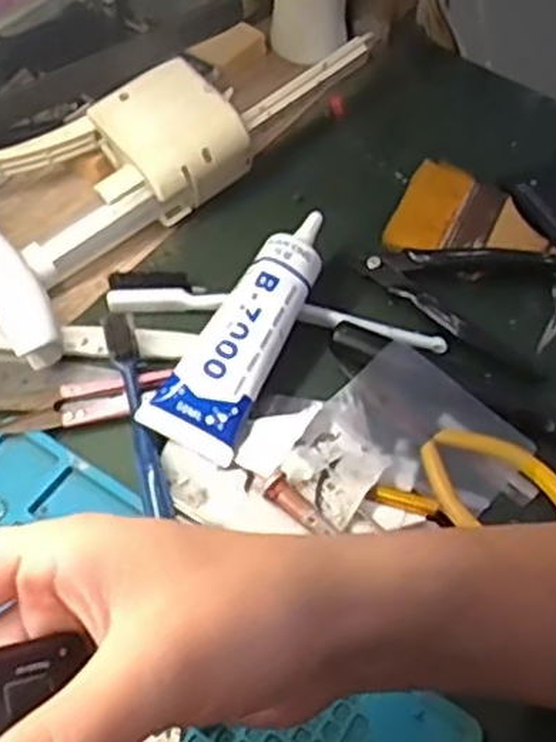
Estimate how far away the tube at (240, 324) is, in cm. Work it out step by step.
Opposite edges: (314, 210), (191, 451)
Physical size across the line of sight ≈ 13.0 cm
Size in the image = √((314 - 191)² + (451 - 210)²) = 271 px
Focal length ≈ 840 px
Distance from the camera = focal length × physical size / size in the image = 840 × 13.0 / 271 = 40.3 cm
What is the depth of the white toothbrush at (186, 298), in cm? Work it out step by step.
Opposite edges: (106, 293), (443, 338)
Physical size across the line of sight ≈ 17.2 cm
Size in the image = √((443 - 106)² + (338 - 293)²) = 340 px
Distance from the camera = focal length × physical size / size in the image = 840 × 17.2 / 340 = 42.5 cm
